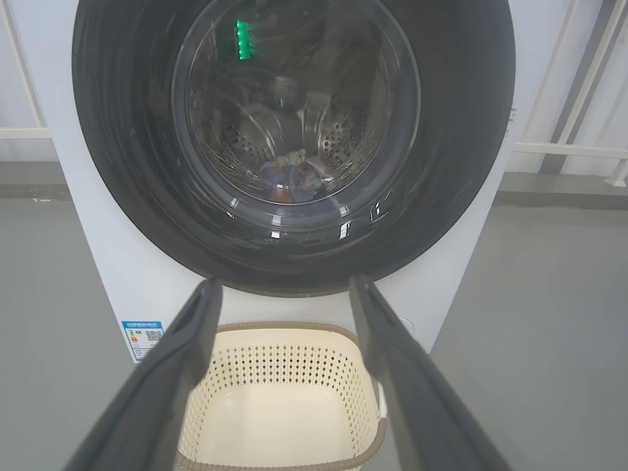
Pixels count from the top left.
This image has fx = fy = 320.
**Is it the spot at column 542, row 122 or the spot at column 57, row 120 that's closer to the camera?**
the spot at column 57, row 120

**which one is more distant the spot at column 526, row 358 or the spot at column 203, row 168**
the spot at column 526, row 358

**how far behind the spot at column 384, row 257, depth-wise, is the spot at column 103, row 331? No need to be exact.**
approximately 190 mm

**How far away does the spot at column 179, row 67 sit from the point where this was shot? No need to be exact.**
approximately 338 mm

